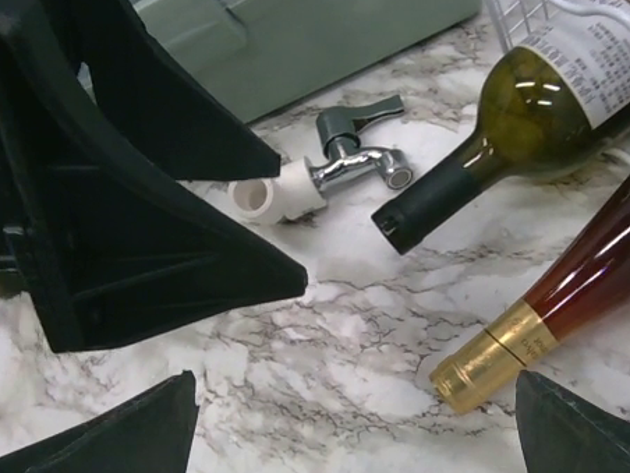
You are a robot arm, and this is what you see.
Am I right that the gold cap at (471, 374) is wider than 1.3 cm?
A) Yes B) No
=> A)
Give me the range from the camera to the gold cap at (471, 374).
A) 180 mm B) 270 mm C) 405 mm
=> B)
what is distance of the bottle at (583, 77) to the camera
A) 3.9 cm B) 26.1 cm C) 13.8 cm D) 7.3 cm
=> B)
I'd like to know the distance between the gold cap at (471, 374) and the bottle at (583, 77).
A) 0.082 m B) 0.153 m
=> B)
